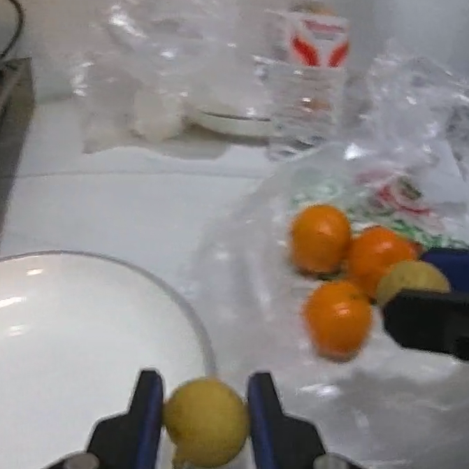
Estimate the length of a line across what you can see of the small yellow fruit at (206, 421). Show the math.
True span: about 2.5 cm
Endpoints: (197, 378), (216, 467)
Apparent span = sqrt((216 - 197)^2 + (467 - 378)^2) = 91 px
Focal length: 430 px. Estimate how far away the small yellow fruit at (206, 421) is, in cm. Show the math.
Depth = focal length * true span / apparent span = 430 * 2.5 / 91 = 11.8 cm
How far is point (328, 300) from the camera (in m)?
0.212
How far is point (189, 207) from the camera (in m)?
0.348
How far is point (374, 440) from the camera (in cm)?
18.5
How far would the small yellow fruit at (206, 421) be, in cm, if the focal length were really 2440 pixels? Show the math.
Depth = focal length * true span / apparent span = 2440 * 2.5 / 91 = 67.0 cm
